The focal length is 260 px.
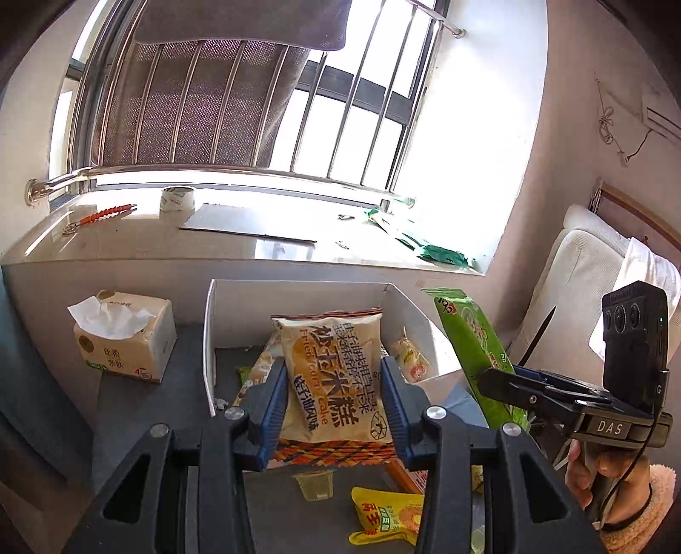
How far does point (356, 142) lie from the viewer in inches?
30.39

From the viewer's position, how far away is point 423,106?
0.83 metres

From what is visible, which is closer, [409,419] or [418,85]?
[409,419]

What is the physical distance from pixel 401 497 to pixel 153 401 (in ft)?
1.03

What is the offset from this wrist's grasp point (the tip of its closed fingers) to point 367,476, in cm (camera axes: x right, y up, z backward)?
(3.8, -17.6, -12.1)

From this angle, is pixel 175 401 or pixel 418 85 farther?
pixel 418 85

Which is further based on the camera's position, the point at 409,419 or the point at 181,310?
the point at 181,310

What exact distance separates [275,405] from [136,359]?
0.28 m

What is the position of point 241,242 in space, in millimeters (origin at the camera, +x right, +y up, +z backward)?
(-168, 95, -440)

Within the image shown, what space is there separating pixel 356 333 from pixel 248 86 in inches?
31.10

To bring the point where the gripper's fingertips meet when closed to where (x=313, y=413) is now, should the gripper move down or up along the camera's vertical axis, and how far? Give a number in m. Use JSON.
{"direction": "down", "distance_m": 0.019}

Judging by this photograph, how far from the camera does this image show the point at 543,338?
0.62 metres

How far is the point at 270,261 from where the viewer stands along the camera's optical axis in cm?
40.6

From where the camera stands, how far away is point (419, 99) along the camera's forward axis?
0.81 m

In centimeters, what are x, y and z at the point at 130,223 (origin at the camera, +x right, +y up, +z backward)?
(-41.8, 14.6, -39.9)

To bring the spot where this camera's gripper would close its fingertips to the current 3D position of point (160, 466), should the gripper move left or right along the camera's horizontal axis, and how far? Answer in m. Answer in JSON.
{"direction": "left", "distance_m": 0.050}

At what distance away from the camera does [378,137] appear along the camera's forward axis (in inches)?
32.44

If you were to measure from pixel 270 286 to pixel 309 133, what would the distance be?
0.61 m

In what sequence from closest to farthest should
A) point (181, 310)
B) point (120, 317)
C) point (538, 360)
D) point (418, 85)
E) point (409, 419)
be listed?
point (409, 419), point (120, 317), point (181, 310), point (538, 360), point (418, 85)

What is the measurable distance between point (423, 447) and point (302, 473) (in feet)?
0.70

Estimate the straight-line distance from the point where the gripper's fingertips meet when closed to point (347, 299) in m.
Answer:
0.28

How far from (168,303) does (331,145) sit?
0.69 metres

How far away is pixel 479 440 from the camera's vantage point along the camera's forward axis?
66 mm

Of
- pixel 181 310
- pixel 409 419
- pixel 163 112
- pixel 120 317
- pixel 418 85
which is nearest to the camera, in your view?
pixel 409 419

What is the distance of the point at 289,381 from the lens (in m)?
0.11

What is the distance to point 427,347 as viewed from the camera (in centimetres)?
35.3

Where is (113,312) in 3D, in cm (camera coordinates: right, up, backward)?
(-28.8, -2.2, -24.8)
